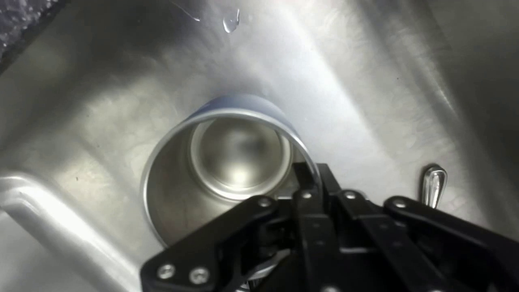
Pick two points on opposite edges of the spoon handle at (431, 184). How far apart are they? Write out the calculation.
True size ≈ 2.3 cm
Edge pixels: (423, 182), (444, 189)
Size in pixels = √((444 − 423)² + (189 − 182)²) = 22 px
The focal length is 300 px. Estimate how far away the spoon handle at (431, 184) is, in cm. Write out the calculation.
Distance = focal length × true size / size in pixels = 300 × 2.3 / 22 = 31.4 cm
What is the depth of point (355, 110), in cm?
27.8
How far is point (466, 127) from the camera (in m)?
0.279
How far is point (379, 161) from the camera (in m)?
0.294
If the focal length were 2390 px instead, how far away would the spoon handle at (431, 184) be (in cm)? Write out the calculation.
Distance = focal length × true size / size in pixels = 2390 × 2.3 / 22 = 249.9 cm
